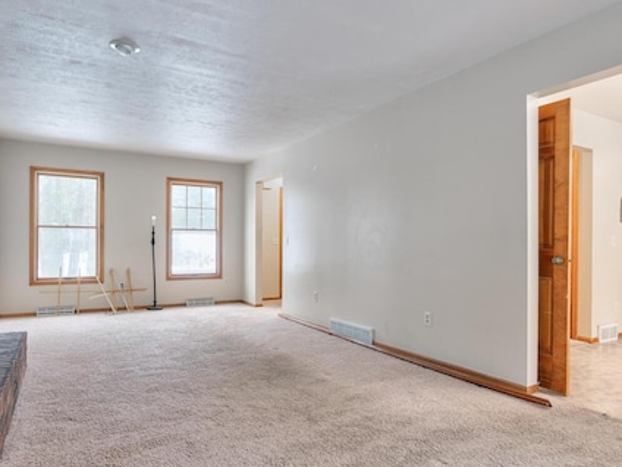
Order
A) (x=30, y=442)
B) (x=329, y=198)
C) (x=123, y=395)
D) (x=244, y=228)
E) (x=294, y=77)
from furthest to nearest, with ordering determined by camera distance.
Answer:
(x=244, y=228) > (x=329, y=198) > (x=294, y=77) > (x=123, y=395) > (x=30, y=442)

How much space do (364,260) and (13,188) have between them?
5.14m

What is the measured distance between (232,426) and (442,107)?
3070 millimetres

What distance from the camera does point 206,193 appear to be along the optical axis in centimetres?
788

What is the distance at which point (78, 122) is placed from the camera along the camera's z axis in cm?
540

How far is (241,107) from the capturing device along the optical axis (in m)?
4.77

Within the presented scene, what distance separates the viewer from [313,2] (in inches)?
107

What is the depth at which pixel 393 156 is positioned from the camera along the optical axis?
14.6ft

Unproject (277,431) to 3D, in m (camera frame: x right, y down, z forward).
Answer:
(-0.19, 1.13, 2.45)

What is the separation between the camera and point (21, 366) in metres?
3.21

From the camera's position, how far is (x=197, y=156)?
744 cm

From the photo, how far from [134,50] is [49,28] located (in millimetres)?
540

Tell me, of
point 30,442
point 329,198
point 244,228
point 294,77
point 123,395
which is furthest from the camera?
point 244,228

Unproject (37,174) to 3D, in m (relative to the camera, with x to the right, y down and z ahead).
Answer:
(-4.02, -0.86, 6.54)

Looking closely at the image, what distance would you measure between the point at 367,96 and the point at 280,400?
9.77ft

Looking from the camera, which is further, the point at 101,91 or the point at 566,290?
the point at 101,91

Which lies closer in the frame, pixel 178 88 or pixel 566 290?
pixel 566 290

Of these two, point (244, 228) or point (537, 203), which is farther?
point (244, 228)

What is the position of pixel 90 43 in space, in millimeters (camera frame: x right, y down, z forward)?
(-1590, -1359, 3268)

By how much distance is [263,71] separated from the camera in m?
3.80

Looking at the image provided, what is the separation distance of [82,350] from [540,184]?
4.43 meters

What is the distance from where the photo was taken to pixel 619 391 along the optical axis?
3169 mm

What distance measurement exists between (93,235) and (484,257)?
592 cm
